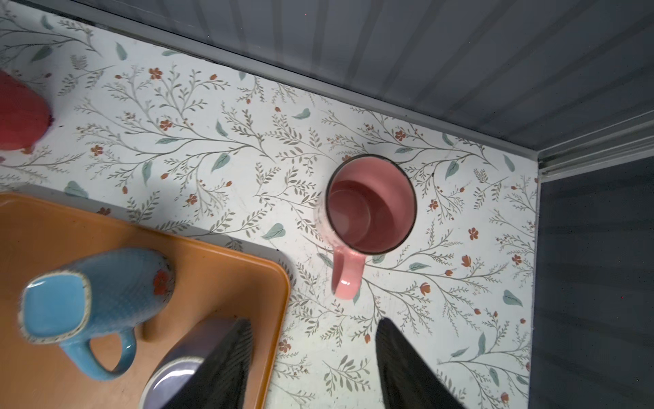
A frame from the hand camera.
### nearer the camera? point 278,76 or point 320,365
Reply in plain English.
Of point 278,76 and point 320,365, the shallower in depth is point 320,365.

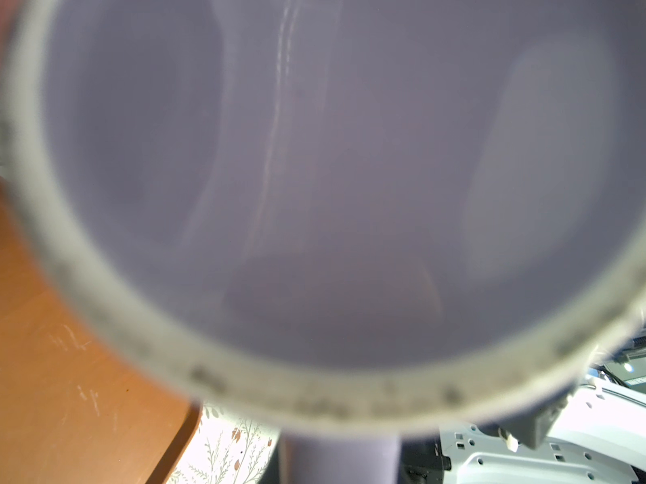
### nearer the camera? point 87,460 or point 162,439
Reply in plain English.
Of point 87,460 and point 162,439, the shallower in depth is point 87,460.

